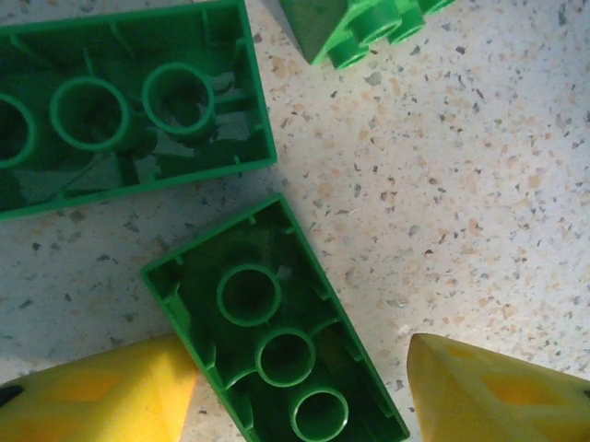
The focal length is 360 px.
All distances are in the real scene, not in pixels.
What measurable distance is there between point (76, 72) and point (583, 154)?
0.142 m

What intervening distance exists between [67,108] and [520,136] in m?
0.117

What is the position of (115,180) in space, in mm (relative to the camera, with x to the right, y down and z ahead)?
(-43, -10, 86)

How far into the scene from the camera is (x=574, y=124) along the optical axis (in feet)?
0.358

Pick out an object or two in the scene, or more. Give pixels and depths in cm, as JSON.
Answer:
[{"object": "green brick", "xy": [277, 322], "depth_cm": 7.9}, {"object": "table", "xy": [461, 184], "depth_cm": 10.4}]

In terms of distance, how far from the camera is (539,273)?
11.2 cm

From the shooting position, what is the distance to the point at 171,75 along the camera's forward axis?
70 mm

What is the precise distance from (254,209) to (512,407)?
0.056 meters

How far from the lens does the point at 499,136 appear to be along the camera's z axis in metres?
0.105

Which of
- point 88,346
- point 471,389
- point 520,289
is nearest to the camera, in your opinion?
point 471,389

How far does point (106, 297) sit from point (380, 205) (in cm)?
7.5

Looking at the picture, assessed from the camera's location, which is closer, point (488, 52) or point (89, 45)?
point (89, 45)

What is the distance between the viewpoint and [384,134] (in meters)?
0.098

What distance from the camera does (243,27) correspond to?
0.219ft

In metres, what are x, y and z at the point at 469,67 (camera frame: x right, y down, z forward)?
(0.050, -0.043, 0.101)

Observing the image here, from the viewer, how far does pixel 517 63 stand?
10.4 centimetres

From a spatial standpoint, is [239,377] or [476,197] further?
[476,197]

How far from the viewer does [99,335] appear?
0.089m
